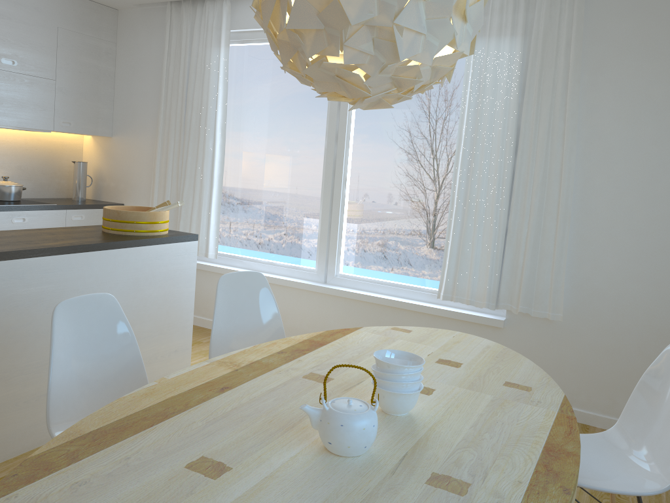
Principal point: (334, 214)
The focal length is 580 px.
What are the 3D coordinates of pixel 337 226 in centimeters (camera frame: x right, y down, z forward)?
(2, 9, 434)

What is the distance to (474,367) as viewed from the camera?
2.13 m

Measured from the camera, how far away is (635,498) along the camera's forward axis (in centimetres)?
269

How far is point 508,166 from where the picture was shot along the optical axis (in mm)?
3574

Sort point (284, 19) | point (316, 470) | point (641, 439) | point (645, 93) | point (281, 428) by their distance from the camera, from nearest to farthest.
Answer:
point (316, 470) < point (284, 19) < point (281, 428) < point (641, 439) < point (645, 93)

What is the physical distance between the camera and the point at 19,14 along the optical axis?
14.7 feet

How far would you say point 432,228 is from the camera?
158 inches

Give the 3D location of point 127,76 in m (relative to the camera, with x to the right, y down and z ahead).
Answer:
(-1.87, -1.25, 5.24)

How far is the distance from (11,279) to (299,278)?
7.53ft

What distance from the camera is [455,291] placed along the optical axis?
3.74m

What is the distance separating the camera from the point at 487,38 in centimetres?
363

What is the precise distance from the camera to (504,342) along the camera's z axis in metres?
3.72

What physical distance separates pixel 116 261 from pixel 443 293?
79.5 inches

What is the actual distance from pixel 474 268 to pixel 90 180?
3.76 m

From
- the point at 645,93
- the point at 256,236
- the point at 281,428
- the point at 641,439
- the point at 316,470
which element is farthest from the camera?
the point at 256,236

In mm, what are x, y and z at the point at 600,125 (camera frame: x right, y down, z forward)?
(1565, -528, 3417)

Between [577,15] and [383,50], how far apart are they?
250 cm

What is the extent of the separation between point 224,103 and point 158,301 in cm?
196

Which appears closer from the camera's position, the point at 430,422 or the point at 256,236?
the point at 430,422

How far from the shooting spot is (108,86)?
17.3ft

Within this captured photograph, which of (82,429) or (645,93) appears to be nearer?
(82,429)

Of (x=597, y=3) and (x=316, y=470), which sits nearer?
(x=316, y=470)

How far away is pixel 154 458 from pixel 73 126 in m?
4.32
